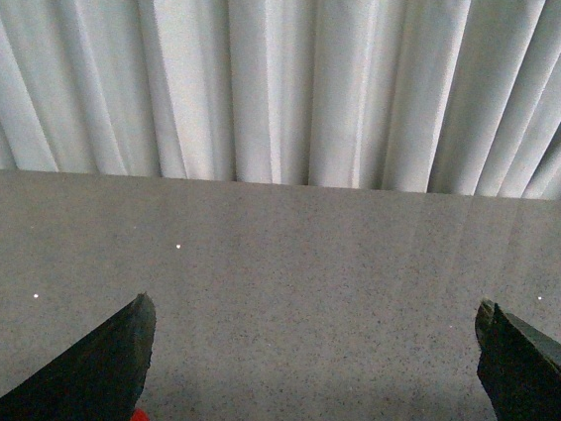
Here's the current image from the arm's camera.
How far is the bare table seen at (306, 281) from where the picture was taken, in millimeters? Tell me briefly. Looking through the camera, the bare table seen at (306, 281) is about 480 mm away.
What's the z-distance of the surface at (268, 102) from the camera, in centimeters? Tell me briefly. From the viewpoint of this photo, the surface at (268, 102) is 62.8 cm away.
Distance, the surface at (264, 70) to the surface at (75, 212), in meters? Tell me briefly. The surface at (264, 70) and the surface at (75, 212) are 0.368 m apart.
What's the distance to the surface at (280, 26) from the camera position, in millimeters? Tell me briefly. Looking through the camera, the surface at (280, 26) is about 591 mm away.
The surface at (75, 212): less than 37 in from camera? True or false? true
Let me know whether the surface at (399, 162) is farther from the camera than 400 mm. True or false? true
